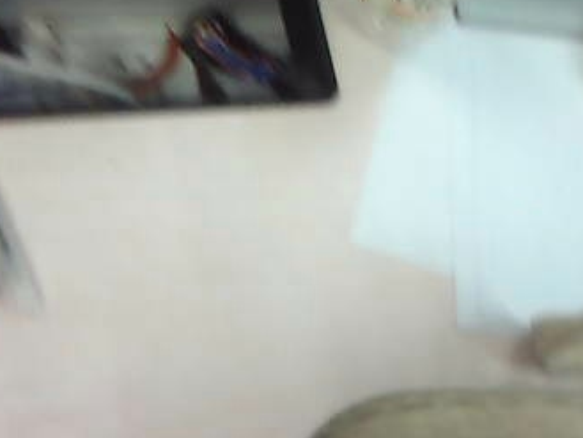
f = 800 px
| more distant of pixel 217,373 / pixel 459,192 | pixel 459,192 |
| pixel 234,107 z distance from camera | 488 mm |
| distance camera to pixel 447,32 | 547 mm |
